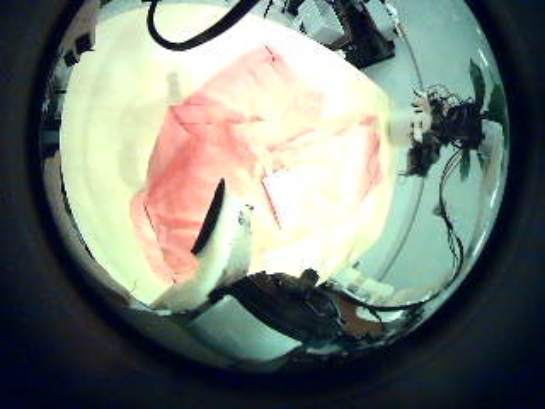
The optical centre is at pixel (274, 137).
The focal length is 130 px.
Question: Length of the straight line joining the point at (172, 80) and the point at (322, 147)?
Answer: Looks like 260 millimetres.

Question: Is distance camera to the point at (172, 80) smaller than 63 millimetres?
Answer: no

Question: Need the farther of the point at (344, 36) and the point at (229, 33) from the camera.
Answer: The point at (344, 36) is deeper.

